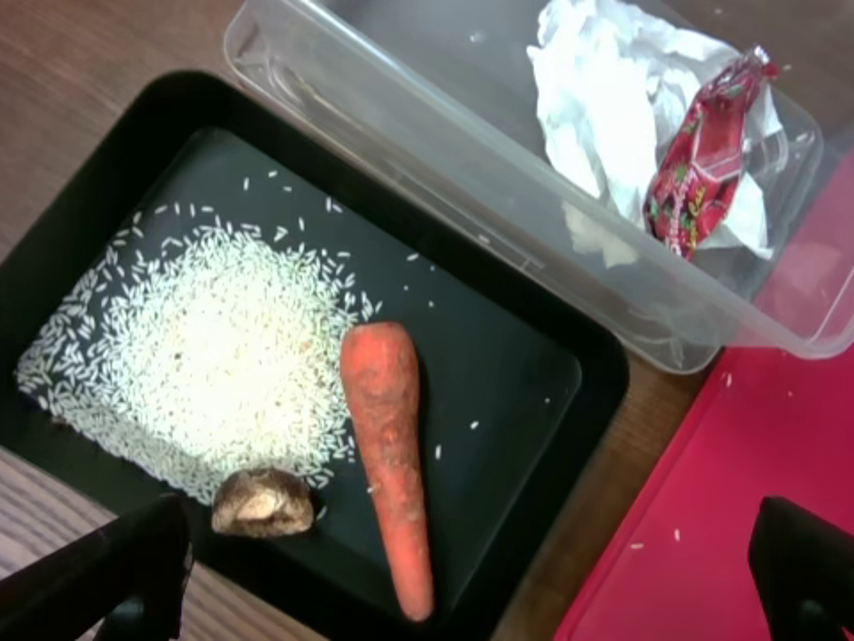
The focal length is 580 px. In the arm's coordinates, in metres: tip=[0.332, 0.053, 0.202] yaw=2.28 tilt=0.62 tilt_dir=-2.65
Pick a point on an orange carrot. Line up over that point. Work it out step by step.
Orange carrot: at (390, 453)
Spot straight below the gripper: (413, 448)
Error right in the picture ≈ -0.011 m
Error up in the picture ≈ -0.002 m
Picture right, in the arm's axes = (cos(yaw), sin(yaw)) = (cos(2.28), sin(2.28)) = (-0.651, 0.759)
Picture up, in the arm's axes = (-sin(yaw), cos(yaw)) = (-0.759, -0.651)
Move = error right × picture right + error up × picture up = -0.011 × (-0.651, 0.759) + (-0.002) × (-0.759, -0.651) = (0.009, -0.007) m
New position = tip + move = (0.332, 0.053) + (0.009, -0.007) = (0.341, 0.046) m
Distance to move = √(0.009² + (-0.007)²) = 0.011 m
Lined up to begin with (within 0.02 m)? 0.011 < 0.02, so yes
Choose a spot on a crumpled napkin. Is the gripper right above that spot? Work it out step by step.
Crumpled napkin: at (620, 98)
Spot straight below the gripper: (413, 448)
Error right in the picture ≈ 0.099 m
Error up in the picture ≈ 0.176 m
Picture right, in the arm's axes = (cos(yaw), sin(yaw)) = (cos(2.28), sin(2.28)) = (-0.651, 0.759)
Picture up, in the arm's axes = (-sin(yaw), cos(yaw)) = (-0.759, -0.651)
Move = error right × picture right + error up × picture up = 0.099 × (-0.651, 0.759) + 0.176 × (-0.759, -0.651) = (-0.198, -0.039) m
New position = tip + move = (0.332, 0.053) + (-0.198, -0.039) = (0.134, 0.014) m
Distance to move = √((-0.198)² + (-0.039)²) = 0.202 m
Lined up (within 0.02 m)? 0.202 ≥ 0.02, so no
